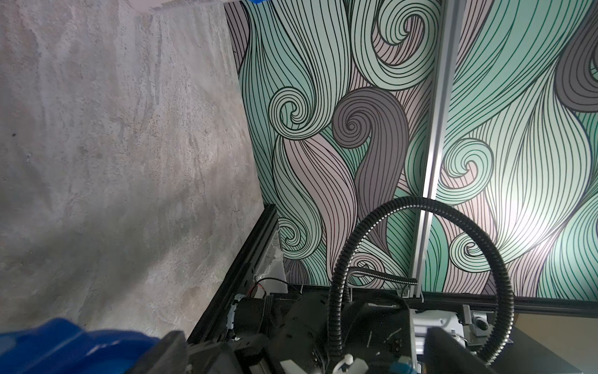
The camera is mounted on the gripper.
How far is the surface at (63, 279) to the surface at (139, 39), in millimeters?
224 mm
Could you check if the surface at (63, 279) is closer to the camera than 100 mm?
No
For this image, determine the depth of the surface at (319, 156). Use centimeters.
61.1 cm
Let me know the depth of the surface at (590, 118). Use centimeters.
48.4 cm
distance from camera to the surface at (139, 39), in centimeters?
26.5 cm
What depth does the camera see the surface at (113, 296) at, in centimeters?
22.5 cm
